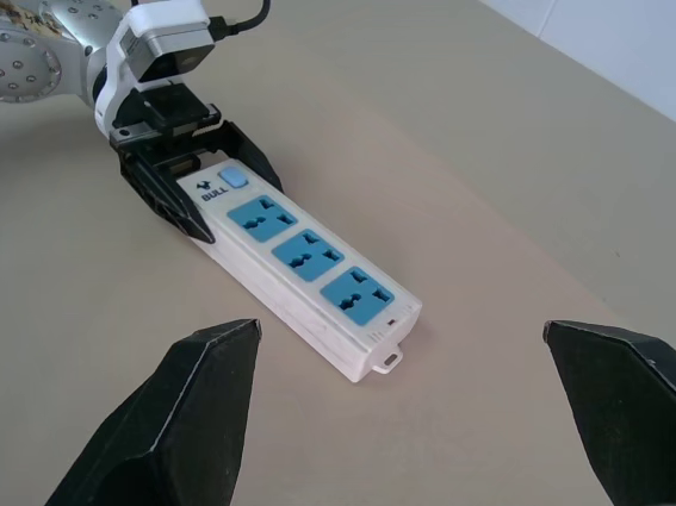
If the arm reached for the image centre instead of the pale blue switch, which way would it need to shift to reach the pale blue switch, right or left?
left

Picture a shutter sliding down over the image from the top. Which gets covered first: the power strip or the pale blue switch?
the pale blue switch

